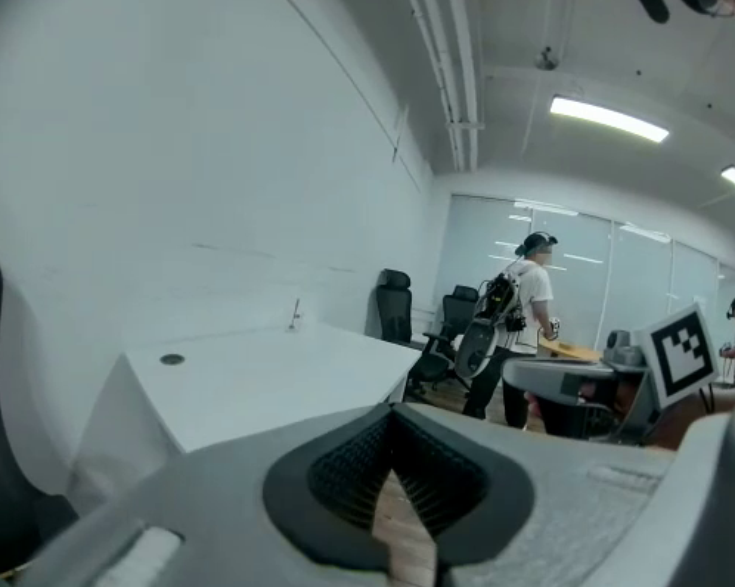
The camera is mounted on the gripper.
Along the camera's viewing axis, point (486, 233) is 2.52 meters out.
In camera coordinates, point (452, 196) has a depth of 2.67 meters.
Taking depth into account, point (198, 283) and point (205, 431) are 0.50 meters apart.
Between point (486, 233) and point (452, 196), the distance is 0.67 meters.
